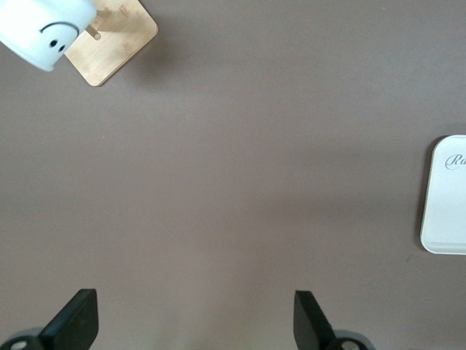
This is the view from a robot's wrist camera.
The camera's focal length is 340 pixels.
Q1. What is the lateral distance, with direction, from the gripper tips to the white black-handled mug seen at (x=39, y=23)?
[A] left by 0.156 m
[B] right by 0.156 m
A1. A

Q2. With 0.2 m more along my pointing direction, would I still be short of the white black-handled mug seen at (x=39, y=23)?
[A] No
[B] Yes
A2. A

